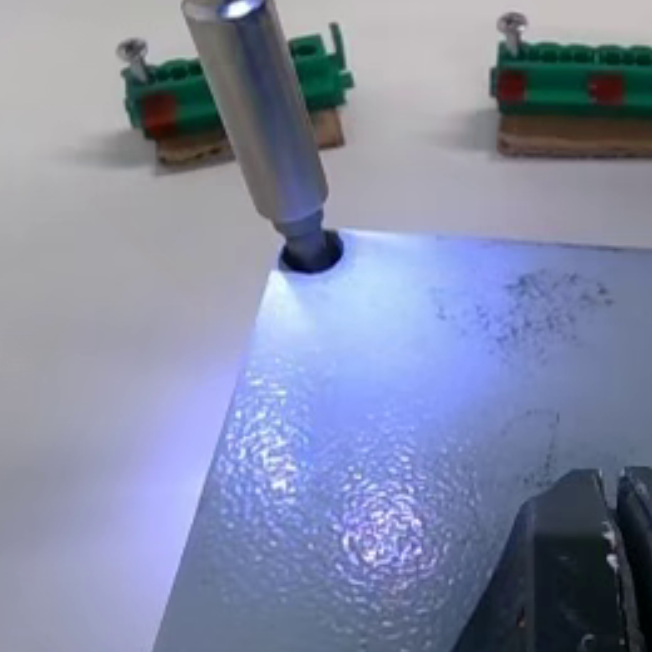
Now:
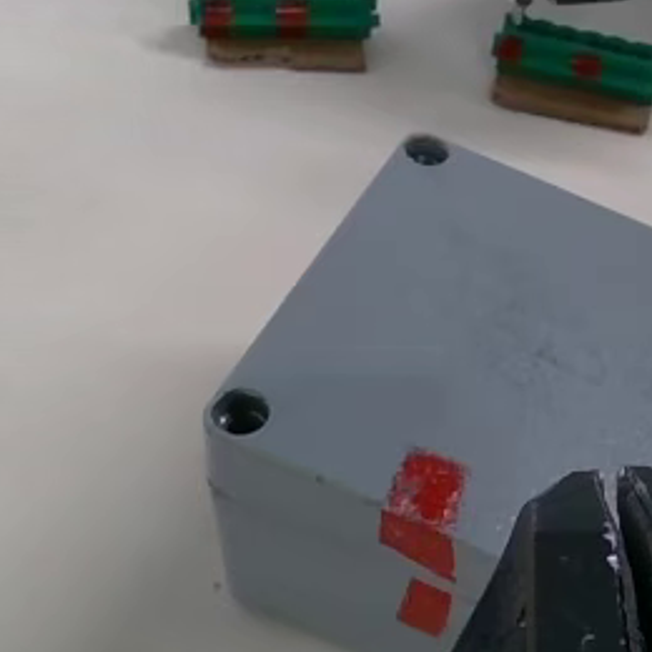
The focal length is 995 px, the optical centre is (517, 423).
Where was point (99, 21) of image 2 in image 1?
[31, 142]
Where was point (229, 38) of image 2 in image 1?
[179, 136]
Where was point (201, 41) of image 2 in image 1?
[149, 144]
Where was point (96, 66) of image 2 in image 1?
[29, 197]
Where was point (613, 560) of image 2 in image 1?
on the gripper
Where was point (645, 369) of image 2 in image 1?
out of view
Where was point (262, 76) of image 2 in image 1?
[222, 173]
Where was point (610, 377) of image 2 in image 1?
out of view
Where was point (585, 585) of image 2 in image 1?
on the gripper
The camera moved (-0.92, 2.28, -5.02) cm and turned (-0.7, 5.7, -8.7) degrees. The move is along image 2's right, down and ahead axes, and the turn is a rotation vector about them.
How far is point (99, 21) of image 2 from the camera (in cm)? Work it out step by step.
In image 1: (31, 142)
Lens distortion: small
Without the rotation = (31, 142) rotated by (0.7, -5.7, 8.7) degrees = (-47, 31)
Parallax in x = -47 - 99 = -146 px
Pixels from centre = -47 - 517 = -564 px
Depth = (focal length * move right - pixels from centre * move ahead) / parallax = (995 * (-0.92) - (-564) * (-5.02)) / (-146) = (-915.4 - 2831.28) / (-146) = -3746.68 / (-146) = 25.7 cm
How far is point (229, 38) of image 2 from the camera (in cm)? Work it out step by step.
In image 1: (179, 136)
Lens distortion: small
Without the rotation = (179, 136) rotated by (0.7, -5.7, 8.7) degrees = (114, 54)
Parallax in x = 114 - 229 = -115 px
Pixels from centre = 114 - 517 = -403 px
Depth = (focal length * move right - pixels from centre * move ahead) / parallax = (995 * (-0.92) - (-403) * (-5.02)) / (-115) = (-915.4 - 2023.06) / (-115) = -2938.46 / (-115) = 25.6 cm
